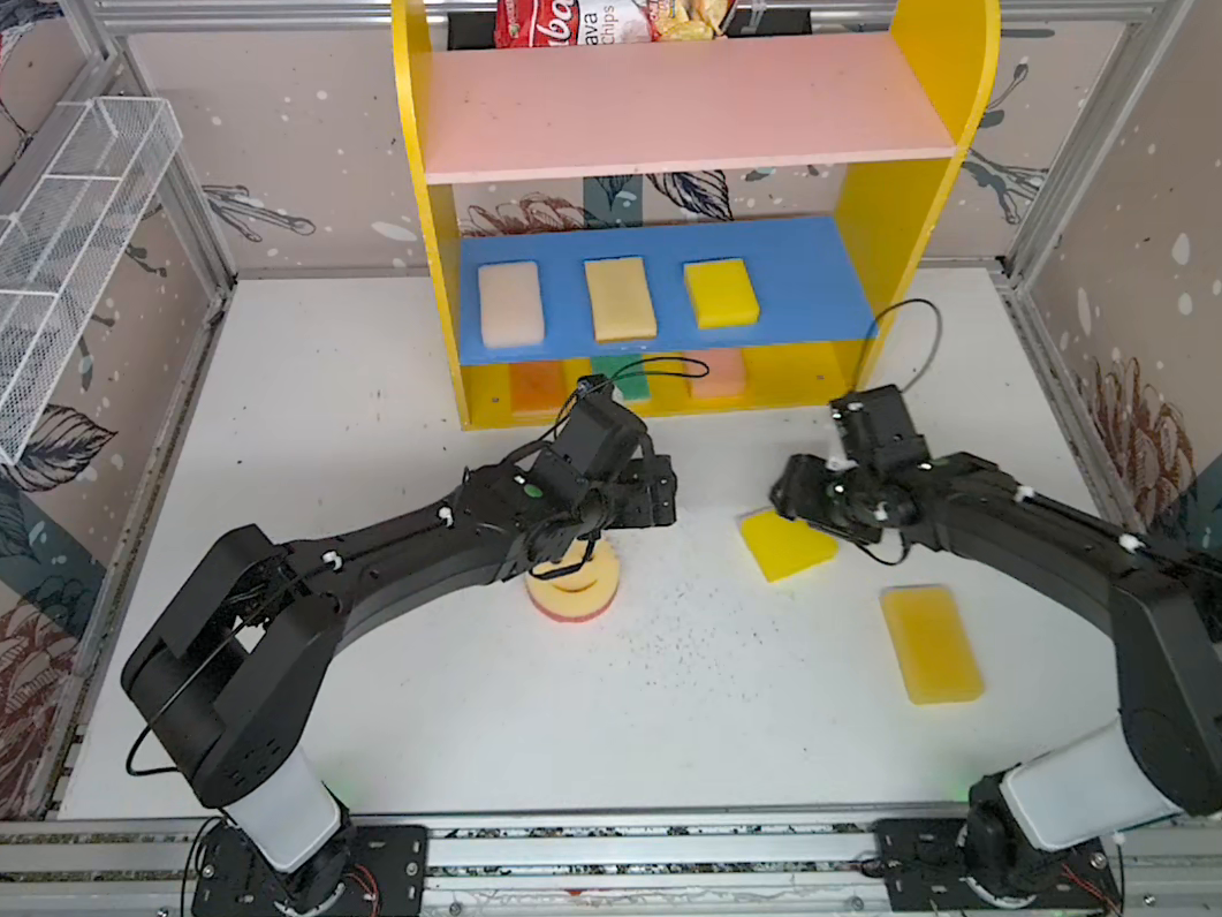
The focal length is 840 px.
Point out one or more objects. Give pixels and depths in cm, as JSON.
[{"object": "pale yellow sponge", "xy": [623, 307], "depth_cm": 98.0}, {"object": "small yellow square sponge", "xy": [722, 292], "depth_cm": 99.5}, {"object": "yellow rectangular sponge", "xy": [933, 648], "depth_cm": 87.1}, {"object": "red cassava chips bag", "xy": [533, 7], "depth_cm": 87.9}]
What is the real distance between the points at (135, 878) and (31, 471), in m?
0.40
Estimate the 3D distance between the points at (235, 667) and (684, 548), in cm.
59.4
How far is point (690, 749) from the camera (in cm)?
82.8
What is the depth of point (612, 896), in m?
0.74
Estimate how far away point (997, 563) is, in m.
0.61
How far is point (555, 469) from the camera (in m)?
0.69
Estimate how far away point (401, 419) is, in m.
1.07
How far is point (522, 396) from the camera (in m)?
1.07
